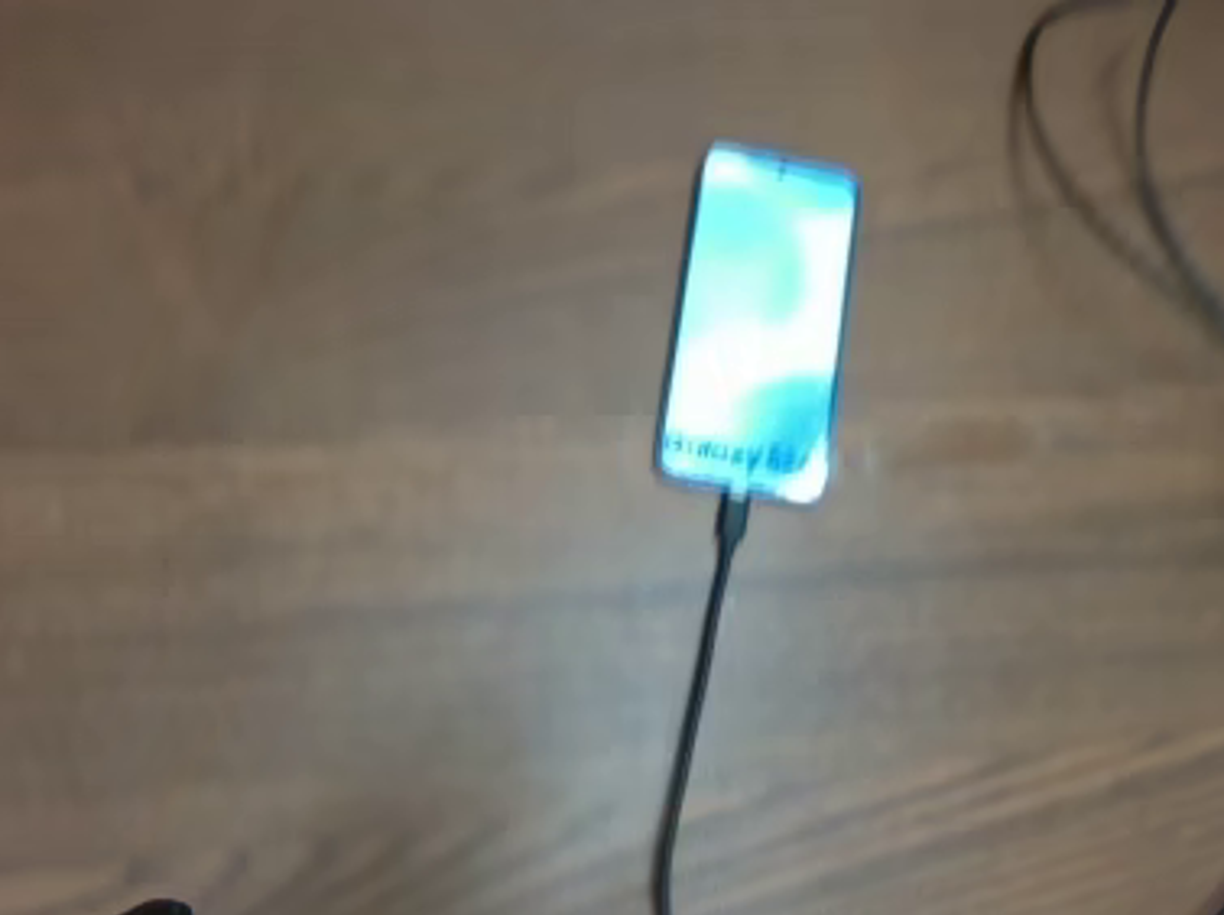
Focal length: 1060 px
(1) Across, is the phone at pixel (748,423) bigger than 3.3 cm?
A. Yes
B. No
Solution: A. Yes
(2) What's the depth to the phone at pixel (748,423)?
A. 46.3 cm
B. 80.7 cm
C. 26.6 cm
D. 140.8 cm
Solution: A. 46.3 cm
